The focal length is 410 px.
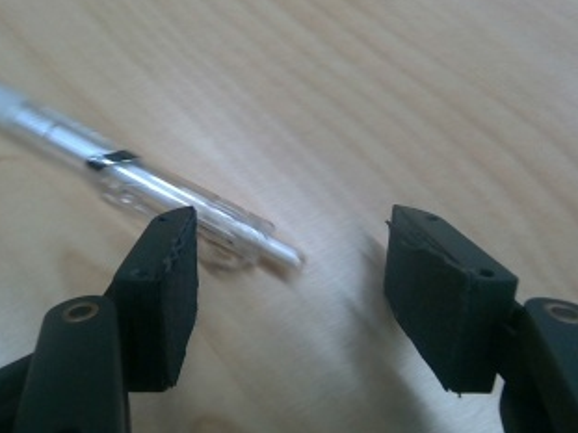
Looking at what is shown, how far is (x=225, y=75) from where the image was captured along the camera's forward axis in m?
0.135

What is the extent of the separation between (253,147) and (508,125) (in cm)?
8.1

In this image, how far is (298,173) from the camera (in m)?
0.122

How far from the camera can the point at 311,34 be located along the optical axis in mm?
144

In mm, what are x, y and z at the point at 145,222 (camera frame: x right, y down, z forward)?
(-41, 2, 113)

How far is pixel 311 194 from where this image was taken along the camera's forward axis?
12.0 centimetres

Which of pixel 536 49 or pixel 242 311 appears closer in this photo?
pixel 242 311

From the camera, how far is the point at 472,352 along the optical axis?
72 millimetres

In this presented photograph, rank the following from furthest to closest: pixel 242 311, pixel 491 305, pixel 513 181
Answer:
pixel 513 181
pixel 242 311
pixel 491 305

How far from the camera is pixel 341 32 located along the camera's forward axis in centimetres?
14.6

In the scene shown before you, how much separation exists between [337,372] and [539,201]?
0.256 ft

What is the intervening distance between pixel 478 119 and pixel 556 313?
8.4 cm

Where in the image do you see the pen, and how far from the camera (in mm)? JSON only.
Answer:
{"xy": [97, 158], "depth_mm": 120}

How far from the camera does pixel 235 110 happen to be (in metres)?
0.130

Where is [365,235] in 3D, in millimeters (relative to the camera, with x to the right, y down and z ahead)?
(21, 5, 116)

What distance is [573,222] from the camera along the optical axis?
12.2 centimetres

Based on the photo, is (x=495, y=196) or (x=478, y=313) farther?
(x=495, y=196)

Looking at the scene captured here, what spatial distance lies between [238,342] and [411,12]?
132mm
